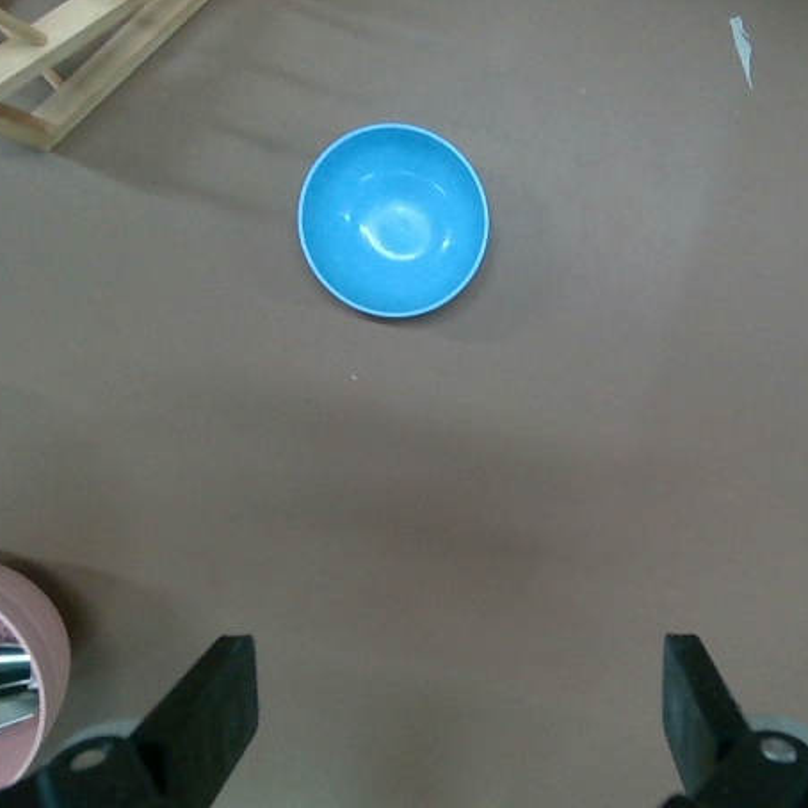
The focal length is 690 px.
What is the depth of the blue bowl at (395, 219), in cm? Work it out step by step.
Physical span ~ 13.6 cm
Opposite edges: (323, 151), (462, 289)
Apparent span = sqrt((462 - 323)**2 + (289 - 151)**2) = 196 px
Distance = focal length * physical span / apparent span = 690 * 13.6 / 196 = 47.9 cm
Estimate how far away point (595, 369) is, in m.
0.561
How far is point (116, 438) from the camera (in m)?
0.550
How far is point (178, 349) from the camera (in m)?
0.542
